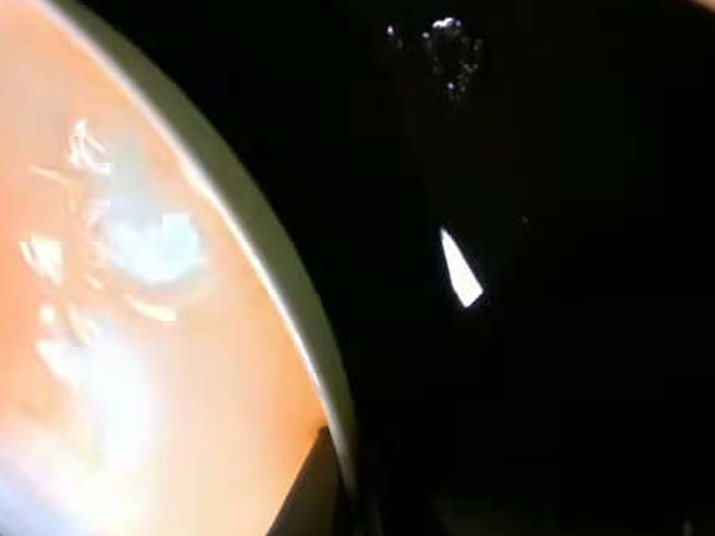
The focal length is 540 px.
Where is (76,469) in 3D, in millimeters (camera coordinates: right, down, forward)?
(-71, 51, 131)

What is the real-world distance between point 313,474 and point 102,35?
82mm

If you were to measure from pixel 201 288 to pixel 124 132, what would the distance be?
32 millimetres

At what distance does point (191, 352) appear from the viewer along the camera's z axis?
4.19 inches

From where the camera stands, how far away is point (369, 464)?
0.252 ft

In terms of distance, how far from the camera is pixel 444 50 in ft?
0.23

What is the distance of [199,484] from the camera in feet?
0.38

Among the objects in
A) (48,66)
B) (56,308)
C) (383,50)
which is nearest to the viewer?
(383,50)

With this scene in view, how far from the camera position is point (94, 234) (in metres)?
0.11

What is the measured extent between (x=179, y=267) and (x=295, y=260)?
0.093 feet

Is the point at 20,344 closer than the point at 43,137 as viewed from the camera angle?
No

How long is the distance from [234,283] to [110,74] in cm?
4.3

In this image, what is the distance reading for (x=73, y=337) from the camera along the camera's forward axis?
0.391ft

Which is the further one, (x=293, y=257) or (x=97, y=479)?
(x=97, y=479)

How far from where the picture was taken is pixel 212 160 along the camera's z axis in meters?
0.09

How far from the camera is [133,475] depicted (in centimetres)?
12.4

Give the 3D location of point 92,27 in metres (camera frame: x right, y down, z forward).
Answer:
(-0.047, -0.042, 0.092)

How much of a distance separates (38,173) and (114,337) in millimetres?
38

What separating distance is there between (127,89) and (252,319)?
46mm

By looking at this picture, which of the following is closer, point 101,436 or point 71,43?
point 71,43

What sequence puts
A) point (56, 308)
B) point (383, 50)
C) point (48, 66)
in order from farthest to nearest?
1. point (56, 308)
2. point (48, 66)
3. point (383, 50)

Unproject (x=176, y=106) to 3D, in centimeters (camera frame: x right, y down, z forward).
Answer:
(-3.1, -2.8, 9.0)

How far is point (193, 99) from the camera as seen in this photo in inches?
3.61
